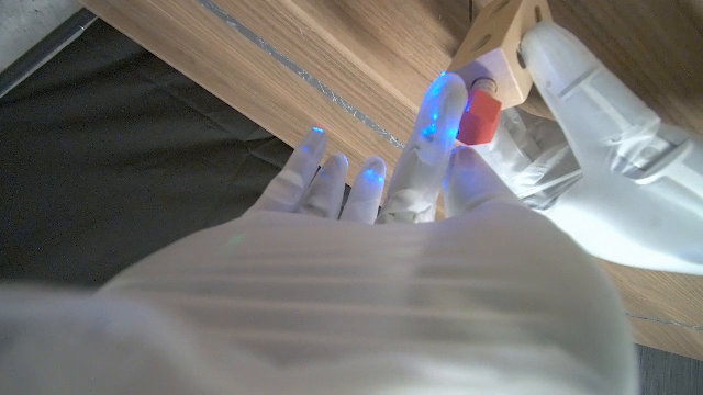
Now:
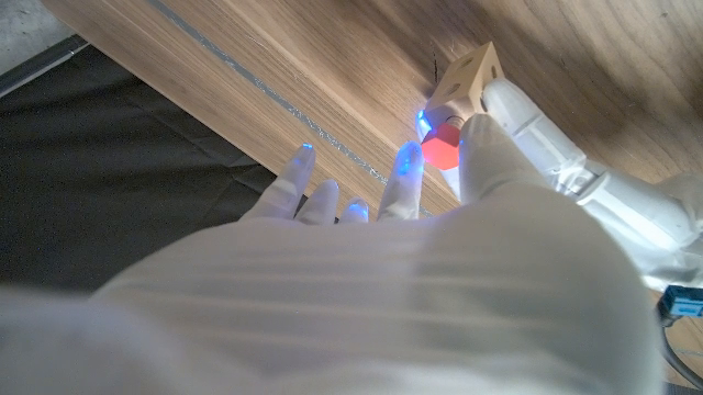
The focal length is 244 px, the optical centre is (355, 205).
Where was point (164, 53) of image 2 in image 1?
[166, 18]
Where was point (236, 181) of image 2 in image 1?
[253, 155]
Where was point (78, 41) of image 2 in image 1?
[87, 15]
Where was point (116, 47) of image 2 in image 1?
[122, 17]
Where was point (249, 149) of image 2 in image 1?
[263, 121]
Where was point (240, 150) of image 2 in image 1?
[254, 123]
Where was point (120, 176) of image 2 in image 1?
[140, 154]
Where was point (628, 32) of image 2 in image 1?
out of view
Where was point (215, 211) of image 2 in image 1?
[233, 186]
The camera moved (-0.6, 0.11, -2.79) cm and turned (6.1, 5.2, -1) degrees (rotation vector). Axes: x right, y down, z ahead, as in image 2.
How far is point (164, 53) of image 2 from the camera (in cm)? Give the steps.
Same point in image 1: (166, 18)
Lens distortion: small, but non-square pixels can throw off triangulation
Estimated depth ≈ 40.0 cm
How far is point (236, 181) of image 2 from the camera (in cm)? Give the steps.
Same point in image 1: (253, 155)
Lens distortion: small
With the camera's turn undone = (253, 155) rotated by (-6.1, -5.2, 1) degrees = (229, 178)
Shift in x = 229 - 236 = -7 px, too small to triangulate
Estimated depth ≈ 55.4 cm
